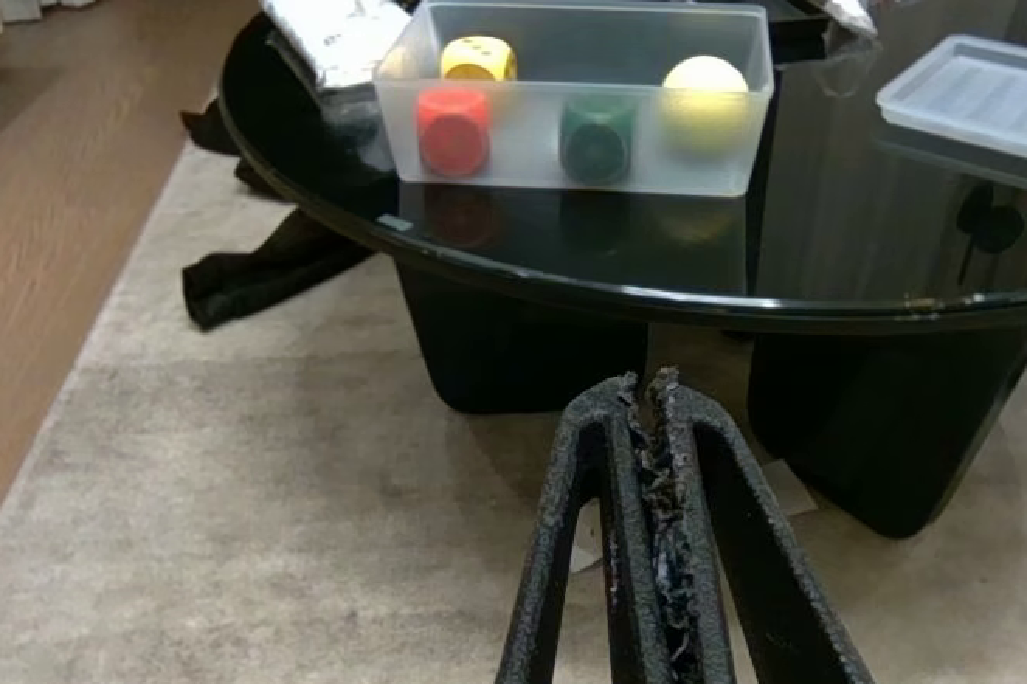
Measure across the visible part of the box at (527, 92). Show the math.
Actual span ≈ 24.9 cm
Endpoints: (375, 87), (768, 102)
Span in pixels = √((768 − 375)² + (102 − 87)²) = 393 px
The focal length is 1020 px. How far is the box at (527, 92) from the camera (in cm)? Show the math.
Depth = focal length × actual span / span in pixels = 1020 × 24.9 / 393 = 64.6 cm
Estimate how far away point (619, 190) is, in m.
0.685
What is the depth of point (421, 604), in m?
0.948
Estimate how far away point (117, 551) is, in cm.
101.0
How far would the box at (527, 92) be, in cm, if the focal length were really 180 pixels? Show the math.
Depth = focal length × actual span / span in pixels = 180 × 24.9 / 393 = 11.4 cm
